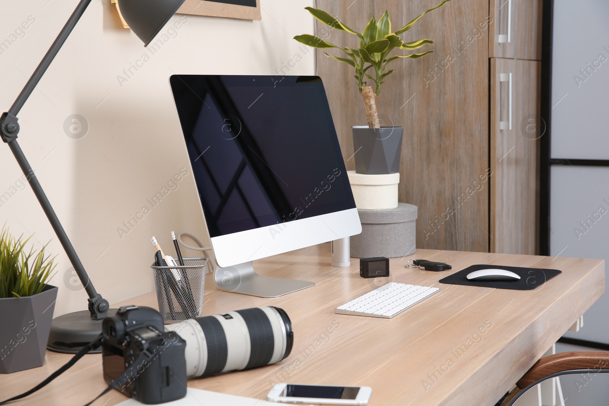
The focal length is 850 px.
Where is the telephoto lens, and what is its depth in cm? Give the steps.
Position in the image: (234, 340)
Endpoints: (185, 347), (292, 331)
Apparent size = sqrt((292 - 185)**2 + (347 - 331)**2) = 108 px
Real size ~ 18.4 cm
Depth = focal length * real size / apparent size = 850 * 18.4 / 108 = 144.8 cm
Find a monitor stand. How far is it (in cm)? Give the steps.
Position in the image: (255, 282)
Endpoints: (214, 276), (313, 285)
Apparent size = sqrt((313 - 214)**2 + (285 - 276)**2) = 99 px
Real size ~ 23.3 cm
Depth = focal length * real size / apparent size = 850 * 23.3 / 99 = 200.1 cm
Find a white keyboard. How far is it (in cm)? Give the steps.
Position in the image: (386, 300)
Endpoints: (334, 312), (439, 288)
Apparent size = sqrt((439 - 334)**2 + (312 - 288)**2) = 108 px
Real size ~ 22.8 cm
Depth = focal length * real size / apparent size = 850 * 22.8 / 108 = 179.4 cm
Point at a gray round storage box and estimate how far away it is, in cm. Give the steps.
Position in the image: (386, 232)
Endpoints: (351, 247), (416, 220)
Apparent size = sqrt((416 - 351)**2 + (247 - 220)**2) = 70 px
Real size ~ 18.7 cm
Depth = focal length * real size / apparent size = 850 * 18.7 / 70 = 227.1 cm
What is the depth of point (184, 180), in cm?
209.8
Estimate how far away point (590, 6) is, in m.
2.705
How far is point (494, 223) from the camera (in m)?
2.382
